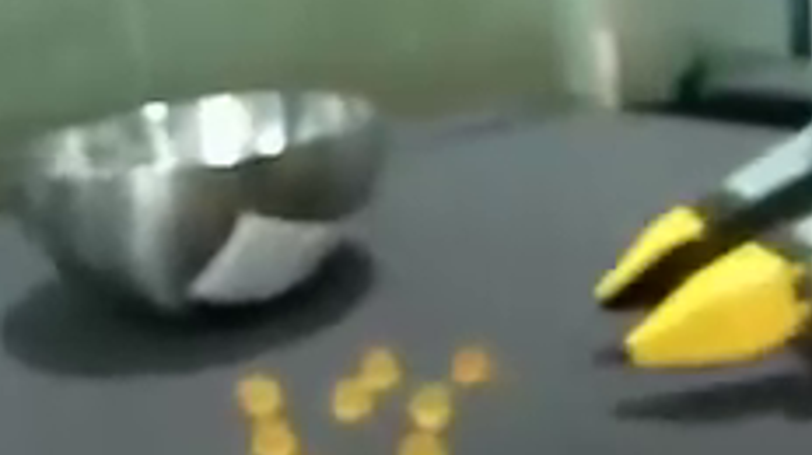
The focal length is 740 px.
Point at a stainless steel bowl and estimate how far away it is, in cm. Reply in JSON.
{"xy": [190, 204], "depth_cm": 28.8}
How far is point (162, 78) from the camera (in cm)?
76.1
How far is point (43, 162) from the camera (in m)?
0.373
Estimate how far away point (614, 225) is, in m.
0.441
